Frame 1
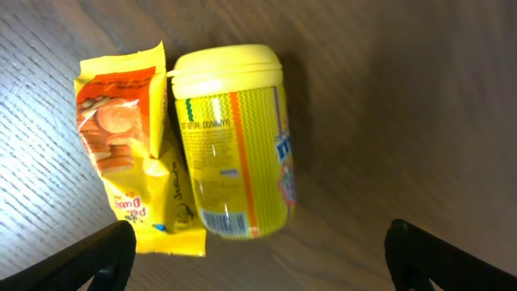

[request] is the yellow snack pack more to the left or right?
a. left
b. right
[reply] a
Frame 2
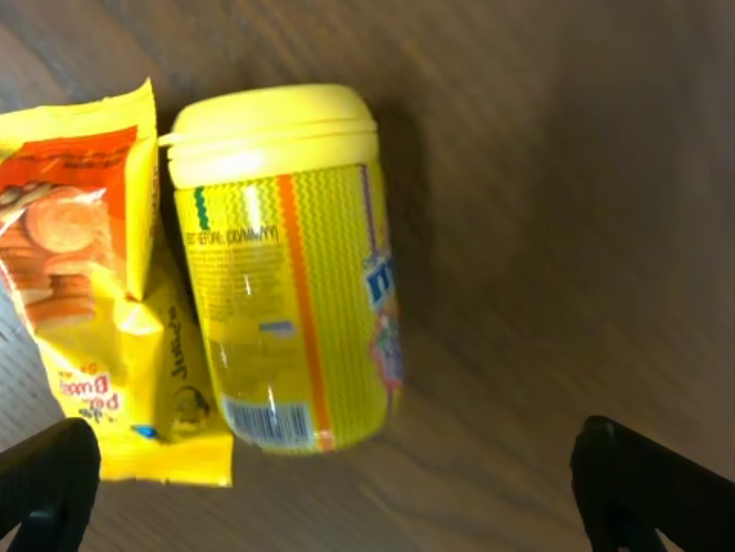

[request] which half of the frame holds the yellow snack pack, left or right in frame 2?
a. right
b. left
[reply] b
